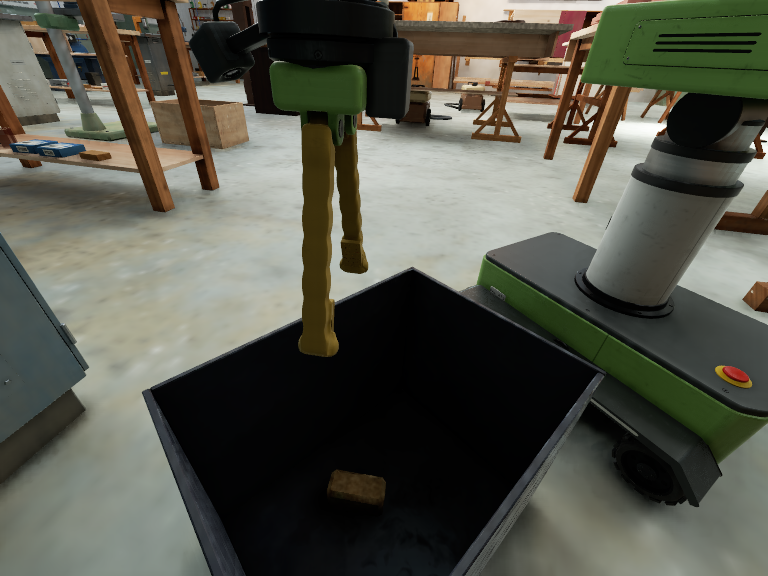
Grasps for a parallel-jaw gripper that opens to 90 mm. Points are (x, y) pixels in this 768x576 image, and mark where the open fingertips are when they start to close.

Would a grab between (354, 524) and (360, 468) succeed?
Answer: Yes

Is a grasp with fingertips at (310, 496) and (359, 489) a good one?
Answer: No

